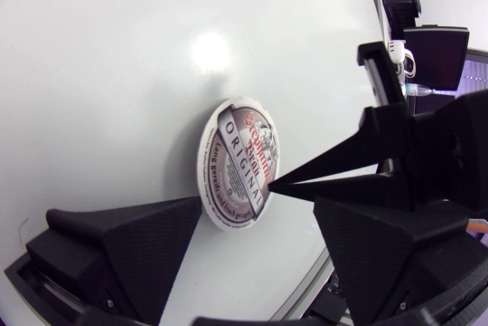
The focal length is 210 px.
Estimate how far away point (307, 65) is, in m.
0.220
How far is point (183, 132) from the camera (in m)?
0.121
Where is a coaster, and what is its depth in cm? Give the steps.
Pixel: (239, 163)
Edges: (238, 98), (238, 228)
Size in pixels = 228 − 98 = 130 px
True size ≈ 9.2 cm
Depth = focal length × true size / size in pixels = 210 × 9.2 / 130 = 14.9 cm
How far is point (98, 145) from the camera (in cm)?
8.4
